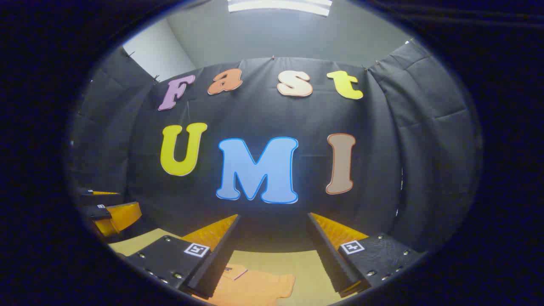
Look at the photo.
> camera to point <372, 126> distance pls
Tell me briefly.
Point <372, 126> lies at roughly 703 millimetres from the camera.
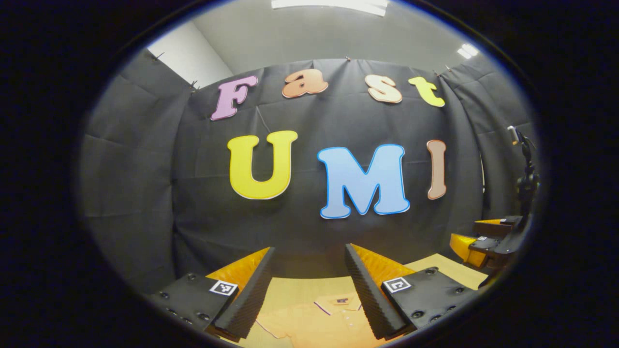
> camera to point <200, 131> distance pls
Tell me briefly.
Point <200, 131> lies at roughly 705 millimetres from the camera.
